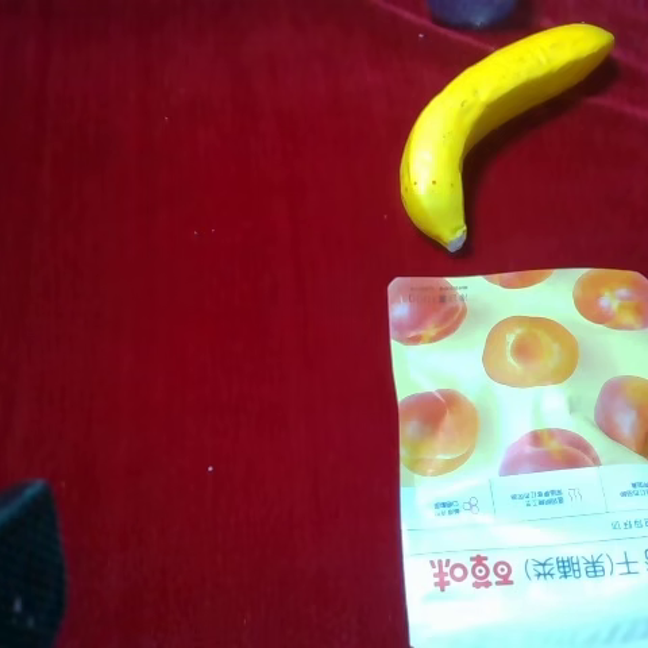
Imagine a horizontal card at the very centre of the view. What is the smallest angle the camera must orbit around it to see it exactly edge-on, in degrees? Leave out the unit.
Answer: 59
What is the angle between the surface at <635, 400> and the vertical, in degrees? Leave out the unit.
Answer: 77
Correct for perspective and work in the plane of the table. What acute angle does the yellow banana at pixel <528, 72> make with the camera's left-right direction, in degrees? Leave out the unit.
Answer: 54
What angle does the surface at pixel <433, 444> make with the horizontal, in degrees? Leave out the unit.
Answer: 16
